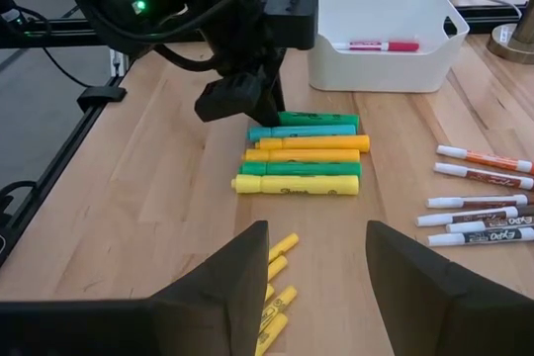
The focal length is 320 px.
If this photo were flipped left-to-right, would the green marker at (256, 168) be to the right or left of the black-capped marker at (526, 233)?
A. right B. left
A. right
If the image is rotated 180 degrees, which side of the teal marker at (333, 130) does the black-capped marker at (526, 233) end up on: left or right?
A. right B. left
B. left
